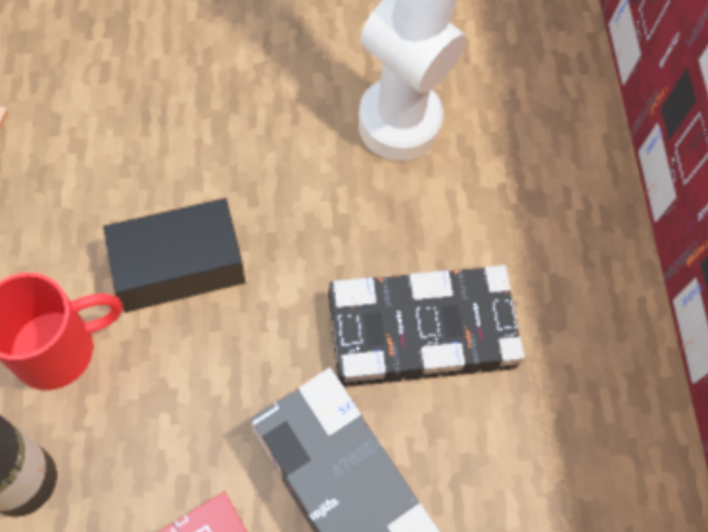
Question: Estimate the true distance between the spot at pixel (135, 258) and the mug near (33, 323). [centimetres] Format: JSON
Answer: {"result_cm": 11.6}

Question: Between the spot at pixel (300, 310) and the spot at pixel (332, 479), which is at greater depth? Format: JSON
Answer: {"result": "spot at pixel (300, 310)"}

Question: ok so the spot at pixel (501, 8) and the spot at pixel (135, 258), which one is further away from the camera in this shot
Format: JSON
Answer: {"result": "spot at pixel (501, 8)"}

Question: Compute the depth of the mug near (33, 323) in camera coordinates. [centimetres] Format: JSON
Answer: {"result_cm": 83.2}

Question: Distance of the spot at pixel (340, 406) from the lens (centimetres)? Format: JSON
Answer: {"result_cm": 75.4}

